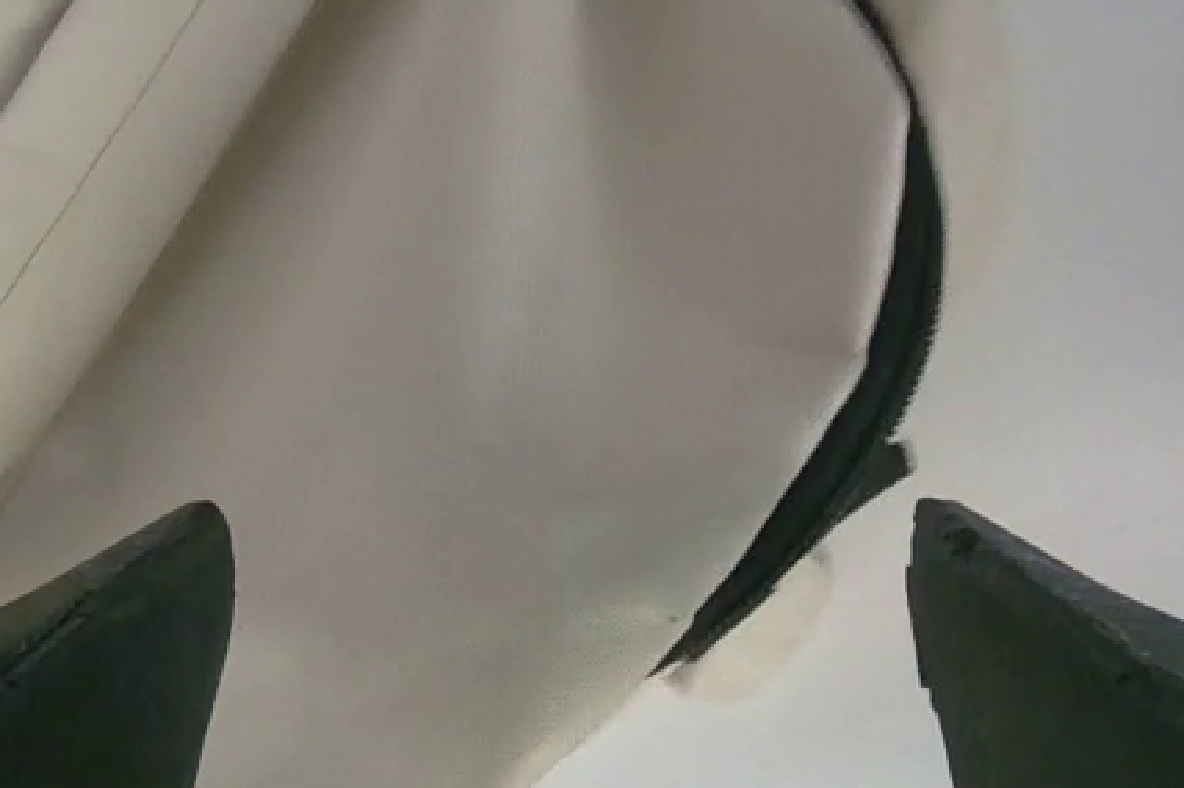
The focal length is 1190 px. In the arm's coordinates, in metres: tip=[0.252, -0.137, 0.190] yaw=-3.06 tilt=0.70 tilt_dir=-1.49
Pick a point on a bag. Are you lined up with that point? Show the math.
Bag: pixel (219, 111)
Where the gripper would land if lowered vertically: (572, 468)
Offset right in the picture ≈ -0.071 m
Offset up in the picture ≈ 0.057 m
Picture right, in the arm's axes = (cos(yaw), sin(yaw)) = (cos(-3.06), sin(-3.06)) = (-0.997, -0.082)
Picture up, in the arm's axes = (-sin(yaw), cos(yaw)) = (0.082, -0.997)
Move = offset right × picture right + offset up × picture up = -0.071 × (-0.997, -0.082) + 0.057 × (0.082, -0.997) = (0.075, -0.051) m
New position = tip + move = (0.252, -0.137) + (0.075, -0.051) = (0.327, -0.188) m
Length of the move = √(0.075² + (-0.051)²) = 0.091 m
Lined up (within 0.02 m)? 0.091 ≥ 0.02, so no
